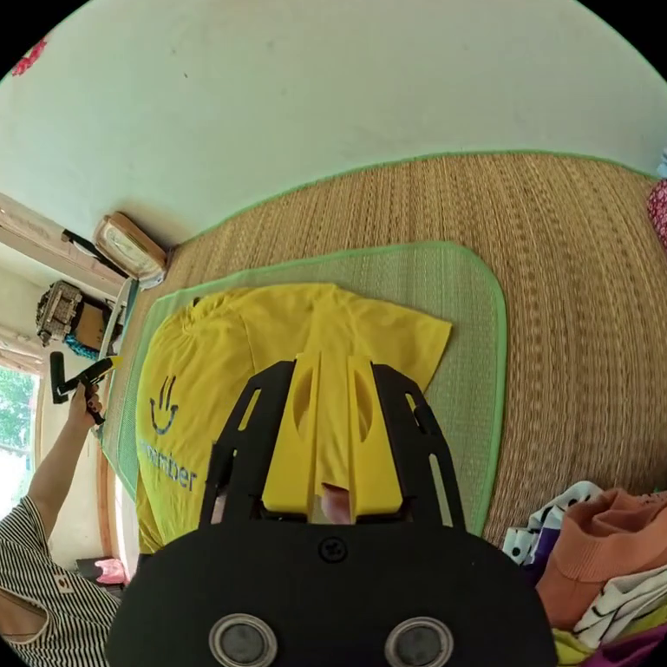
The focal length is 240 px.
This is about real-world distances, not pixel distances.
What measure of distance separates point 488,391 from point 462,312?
0.114m

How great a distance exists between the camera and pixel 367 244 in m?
0.443

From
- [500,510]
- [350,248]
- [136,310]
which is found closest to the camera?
[500,510]

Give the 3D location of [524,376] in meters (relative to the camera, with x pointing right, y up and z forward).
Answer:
(0.242, -0.046, 0.249)

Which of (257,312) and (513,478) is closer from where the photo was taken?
(513,478)

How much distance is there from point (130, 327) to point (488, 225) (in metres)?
1.493

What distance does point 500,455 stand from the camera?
230 millimetres

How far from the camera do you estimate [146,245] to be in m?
0.838

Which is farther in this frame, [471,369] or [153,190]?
[153,190]

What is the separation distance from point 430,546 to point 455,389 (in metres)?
0.283

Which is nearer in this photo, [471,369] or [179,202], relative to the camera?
[471,369]

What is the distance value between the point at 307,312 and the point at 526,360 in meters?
0.353

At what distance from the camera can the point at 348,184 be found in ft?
1.725

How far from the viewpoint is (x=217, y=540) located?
0.128 feet

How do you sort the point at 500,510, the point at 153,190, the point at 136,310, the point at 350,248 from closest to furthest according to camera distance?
the point at 500,510
the point at 350,248
the point at 153,190
the point at 136,310

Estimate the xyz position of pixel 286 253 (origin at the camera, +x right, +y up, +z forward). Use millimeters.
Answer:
(-106, 184, 540)

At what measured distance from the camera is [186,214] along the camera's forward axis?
2.494ft

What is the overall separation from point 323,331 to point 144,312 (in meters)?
1.042

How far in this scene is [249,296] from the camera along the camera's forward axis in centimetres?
52.9

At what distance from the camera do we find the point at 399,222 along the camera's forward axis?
1.395ft

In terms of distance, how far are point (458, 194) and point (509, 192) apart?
98 mm

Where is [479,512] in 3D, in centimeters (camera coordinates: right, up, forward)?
(18.3, -21.4, 21.5)

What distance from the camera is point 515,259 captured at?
30.1cm
